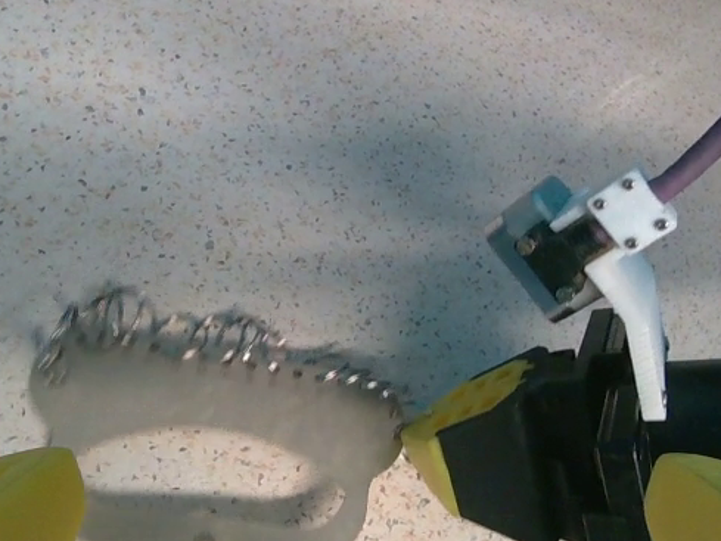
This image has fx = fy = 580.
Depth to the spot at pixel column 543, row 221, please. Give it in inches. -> ~6.8 in
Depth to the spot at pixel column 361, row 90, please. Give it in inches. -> ~13.3 in
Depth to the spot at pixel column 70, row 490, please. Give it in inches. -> ~3.6 in
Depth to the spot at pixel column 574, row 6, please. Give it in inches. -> ~18.6 in
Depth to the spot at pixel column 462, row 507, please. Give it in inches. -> ~8.5 in
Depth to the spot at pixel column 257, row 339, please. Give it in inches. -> ~10.3 in
